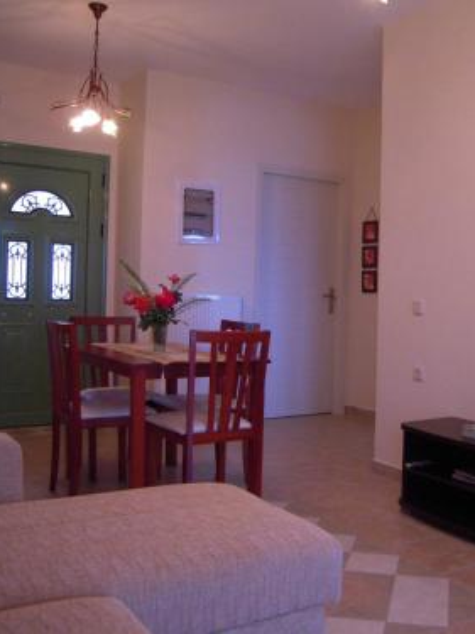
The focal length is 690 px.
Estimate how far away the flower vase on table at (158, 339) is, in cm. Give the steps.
Edges: (159, 324), (159, 351)
Actual span ≈ 14.4 cm
Span in the image = 351 − 324 = 27 px
Depth = focal length × actual span ÷ span in the image = 690 × 14.4 ÷ 27 = 368.0 cm
